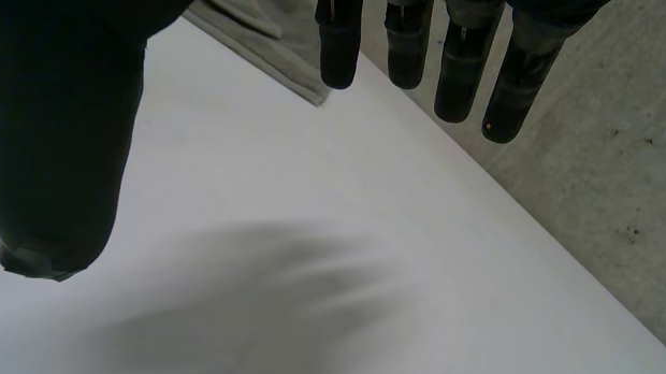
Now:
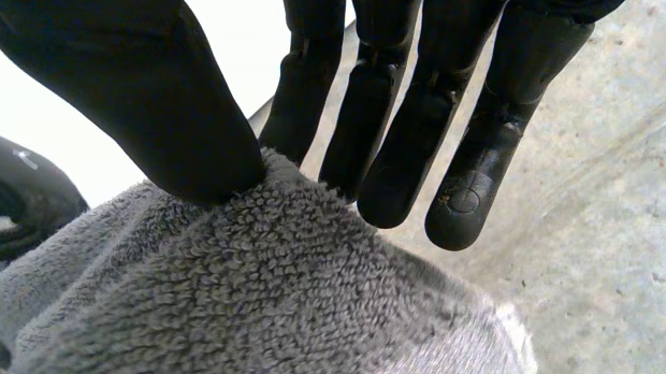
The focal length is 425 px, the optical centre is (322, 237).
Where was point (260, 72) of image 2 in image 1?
out of view
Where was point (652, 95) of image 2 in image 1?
out of view
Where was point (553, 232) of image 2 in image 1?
out of view
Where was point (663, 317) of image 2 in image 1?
out of view
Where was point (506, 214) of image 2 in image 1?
out of view
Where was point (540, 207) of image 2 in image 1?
out of view
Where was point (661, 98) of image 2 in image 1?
out of view
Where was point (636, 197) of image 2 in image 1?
out of view
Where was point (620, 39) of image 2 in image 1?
out of view
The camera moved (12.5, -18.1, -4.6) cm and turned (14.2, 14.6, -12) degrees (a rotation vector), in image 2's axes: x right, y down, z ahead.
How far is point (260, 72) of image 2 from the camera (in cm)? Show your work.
Match in image 1: out of view, so can't triangulate
Depth ≈ 96.9 cm
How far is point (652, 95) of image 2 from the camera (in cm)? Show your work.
Match in image 1: out of view, so can't triangulate
Depth ≈ 64.1 cm
